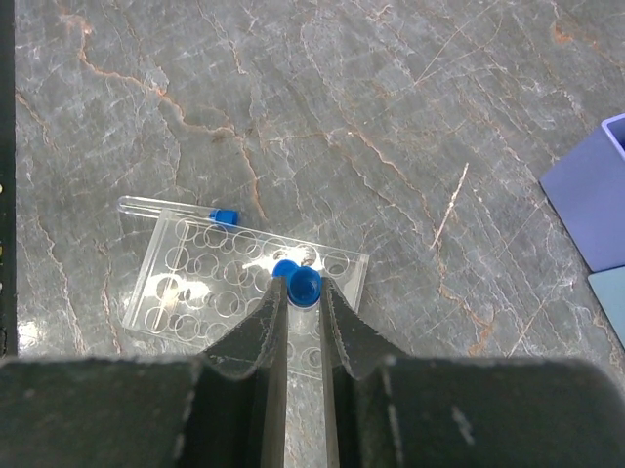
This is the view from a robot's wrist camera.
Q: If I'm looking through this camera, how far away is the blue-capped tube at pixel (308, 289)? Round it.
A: It's roughly 13cm from the lens.
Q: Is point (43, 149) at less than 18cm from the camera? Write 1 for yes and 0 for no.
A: 0
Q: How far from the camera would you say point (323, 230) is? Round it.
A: Depth: 27cm.
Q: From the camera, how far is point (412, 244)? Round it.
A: Its depth is about 26cm.
